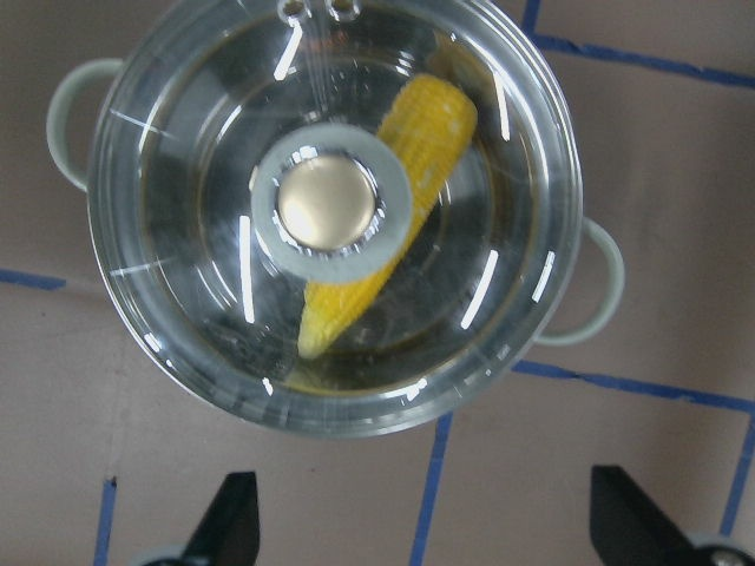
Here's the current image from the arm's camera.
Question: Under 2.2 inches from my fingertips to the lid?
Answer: No.

